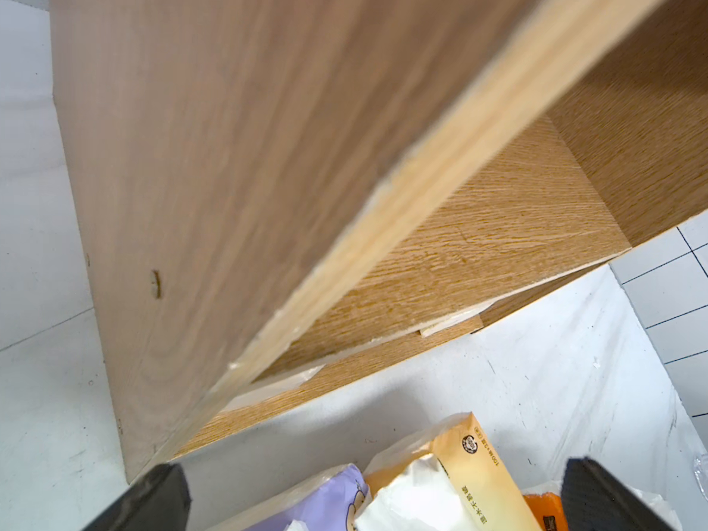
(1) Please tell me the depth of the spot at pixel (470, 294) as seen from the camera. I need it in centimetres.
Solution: 17.5cm.
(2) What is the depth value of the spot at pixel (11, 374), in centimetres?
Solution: 21.7cm.
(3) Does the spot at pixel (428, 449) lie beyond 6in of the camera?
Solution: Yes.
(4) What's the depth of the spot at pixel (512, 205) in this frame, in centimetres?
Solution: 23.1cm.
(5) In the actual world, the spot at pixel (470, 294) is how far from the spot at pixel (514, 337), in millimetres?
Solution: 313mm.
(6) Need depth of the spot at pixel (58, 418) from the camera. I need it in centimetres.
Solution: 21.9cm.
